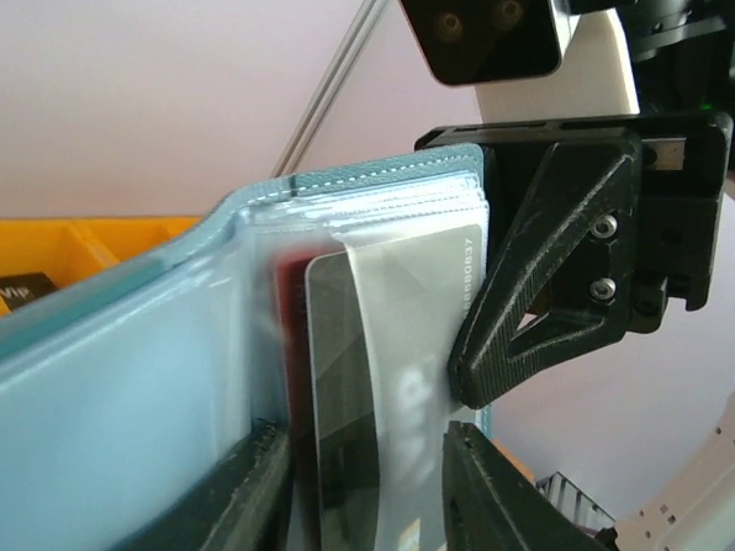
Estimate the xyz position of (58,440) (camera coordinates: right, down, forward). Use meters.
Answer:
(-0.039, 0.021, 0.060)

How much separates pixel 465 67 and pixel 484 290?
0.245 feet

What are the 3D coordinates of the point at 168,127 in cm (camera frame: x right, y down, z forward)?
(-28.2, -21.0, 68.0)

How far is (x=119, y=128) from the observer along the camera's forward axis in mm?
622

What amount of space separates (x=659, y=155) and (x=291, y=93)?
30.43 inches

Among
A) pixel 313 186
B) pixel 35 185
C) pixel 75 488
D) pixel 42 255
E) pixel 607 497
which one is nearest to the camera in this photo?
pixel 75 488

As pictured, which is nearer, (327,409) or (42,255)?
(327,409)

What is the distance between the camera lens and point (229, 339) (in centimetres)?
7.6

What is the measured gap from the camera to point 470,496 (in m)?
0.076

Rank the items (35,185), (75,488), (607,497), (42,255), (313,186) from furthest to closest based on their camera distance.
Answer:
(607,497), (35,185), (42,255), (313,186), (75,488)

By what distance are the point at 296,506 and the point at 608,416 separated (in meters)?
0.791

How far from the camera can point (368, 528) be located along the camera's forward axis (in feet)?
0.321

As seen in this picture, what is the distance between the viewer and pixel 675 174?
0.143 m

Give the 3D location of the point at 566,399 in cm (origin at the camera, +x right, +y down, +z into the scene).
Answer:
(32.0, 20.0, 77.3)

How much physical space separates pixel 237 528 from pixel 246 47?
2.434ft

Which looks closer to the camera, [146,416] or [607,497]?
[146,416]

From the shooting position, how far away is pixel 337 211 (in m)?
0.086

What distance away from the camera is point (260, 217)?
0.254ft

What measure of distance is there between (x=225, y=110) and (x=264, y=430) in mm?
744

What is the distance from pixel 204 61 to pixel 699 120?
65.5 cm

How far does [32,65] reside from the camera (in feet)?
1.632

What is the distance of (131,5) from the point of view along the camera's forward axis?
0.531 meters

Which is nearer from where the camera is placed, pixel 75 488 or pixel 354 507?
pixel 75 488
